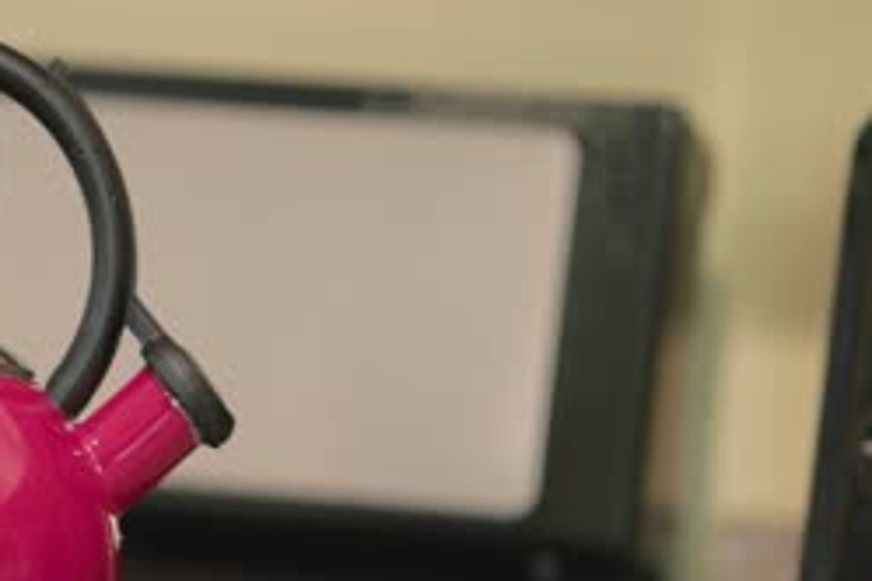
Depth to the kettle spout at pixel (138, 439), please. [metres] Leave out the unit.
1.60

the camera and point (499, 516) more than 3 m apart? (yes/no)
No

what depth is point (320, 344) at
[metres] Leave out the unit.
1.95

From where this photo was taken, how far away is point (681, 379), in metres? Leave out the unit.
2.01

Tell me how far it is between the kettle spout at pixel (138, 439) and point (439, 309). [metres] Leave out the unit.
0.37

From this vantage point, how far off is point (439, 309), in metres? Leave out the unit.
1.94

